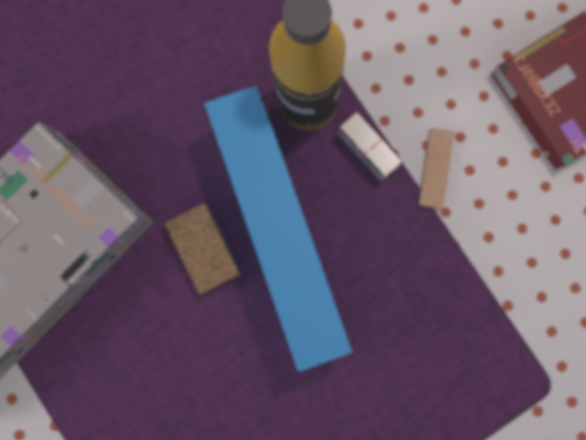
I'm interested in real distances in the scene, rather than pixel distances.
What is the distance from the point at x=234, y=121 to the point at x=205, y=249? 12 centimetres
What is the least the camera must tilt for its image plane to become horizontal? 6°
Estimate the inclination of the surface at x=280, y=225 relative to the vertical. 90°
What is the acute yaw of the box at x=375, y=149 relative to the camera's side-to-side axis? 48°
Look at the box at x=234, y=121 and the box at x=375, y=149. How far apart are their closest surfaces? 6 centimetres
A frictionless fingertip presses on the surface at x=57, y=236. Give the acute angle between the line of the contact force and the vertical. 0°
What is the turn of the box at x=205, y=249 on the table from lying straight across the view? 63°
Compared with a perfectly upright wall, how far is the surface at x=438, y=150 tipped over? 89°
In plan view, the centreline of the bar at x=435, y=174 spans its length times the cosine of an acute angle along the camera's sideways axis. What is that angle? 80°
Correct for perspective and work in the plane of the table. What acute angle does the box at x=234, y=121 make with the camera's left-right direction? 70°
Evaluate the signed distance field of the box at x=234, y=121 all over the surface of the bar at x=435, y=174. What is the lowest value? 10 centimetres
